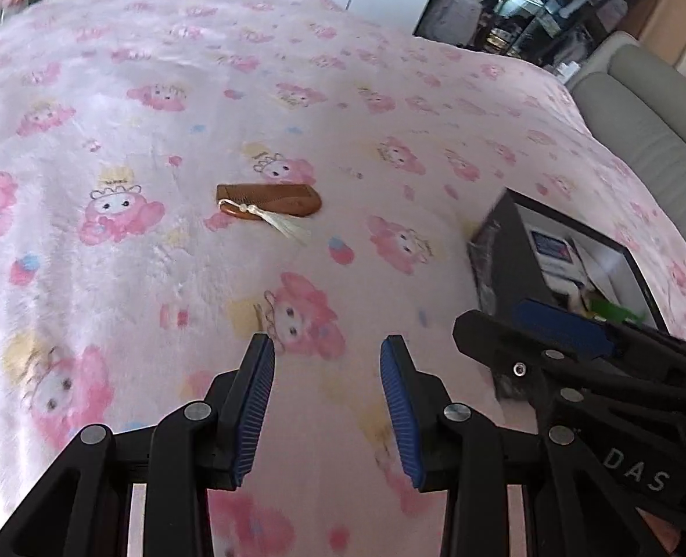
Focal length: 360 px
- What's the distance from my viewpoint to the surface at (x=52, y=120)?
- 30.2 cm from the camera.
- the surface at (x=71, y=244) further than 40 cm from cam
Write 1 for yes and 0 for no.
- 0
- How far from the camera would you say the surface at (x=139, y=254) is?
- The surface at (x=139, y=254) sits about 26.9 cm away.
